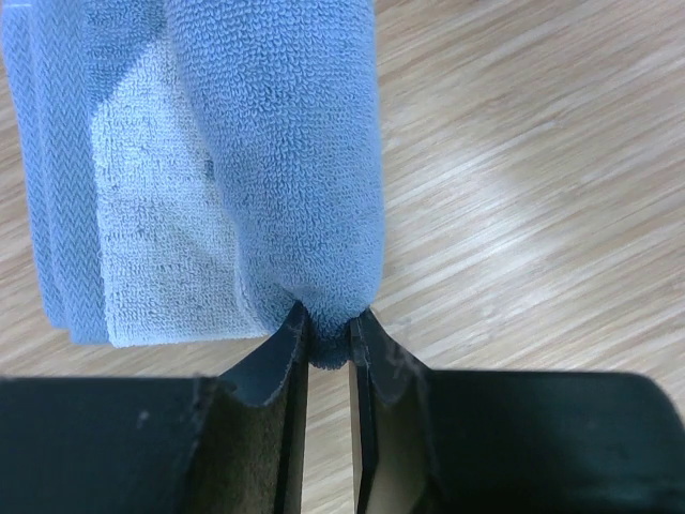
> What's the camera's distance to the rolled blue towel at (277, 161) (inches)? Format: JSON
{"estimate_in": 4.4}
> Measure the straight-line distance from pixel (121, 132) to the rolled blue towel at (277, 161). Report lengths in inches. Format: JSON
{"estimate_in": 2.7}
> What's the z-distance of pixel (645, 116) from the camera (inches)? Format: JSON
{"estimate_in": 6.6}
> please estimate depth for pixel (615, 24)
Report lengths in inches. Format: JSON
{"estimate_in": 6.4}
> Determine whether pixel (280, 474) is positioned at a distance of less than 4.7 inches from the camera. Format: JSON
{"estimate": true}
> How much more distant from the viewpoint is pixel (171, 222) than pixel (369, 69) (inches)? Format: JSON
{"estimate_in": 1.2}
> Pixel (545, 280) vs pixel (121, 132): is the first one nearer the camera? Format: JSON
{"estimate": false}
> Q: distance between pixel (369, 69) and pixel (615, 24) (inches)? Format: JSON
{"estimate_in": 4.5}
